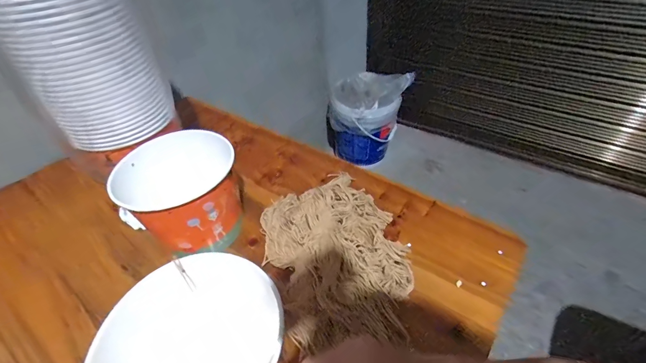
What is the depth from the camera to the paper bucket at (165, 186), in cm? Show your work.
Opposite edges: (106, 191), (241, 191)
Physical span parallel to the image plane ~ 20.4 cm
Span in pixels = 241 - 106 = 135 px
Focal length ~ 320 px
Distance from the camera = focal length * physical span / span in pixels = 320 * 20.4 / 135 = 48.4 cm
